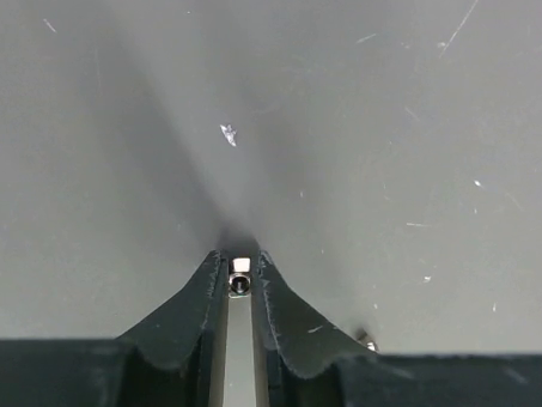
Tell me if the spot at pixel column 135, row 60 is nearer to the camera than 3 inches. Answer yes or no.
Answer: no
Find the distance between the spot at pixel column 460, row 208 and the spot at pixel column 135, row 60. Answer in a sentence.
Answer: Measured point to point, the spot at pixel column 460, row 208 and the spot at pixel column 135, row 60 are 4.2 inches apart.
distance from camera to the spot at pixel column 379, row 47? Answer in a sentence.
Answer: The camera sees the spot at pixel column 379, row 47 at a depth of 5.2 inches.
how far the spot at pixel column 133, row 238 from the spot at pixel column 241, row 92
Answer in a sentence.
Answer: distance from the spot at pixel column 133, row 238 to the spot at pixel column 241, row 92 is roughly 2.2 inches
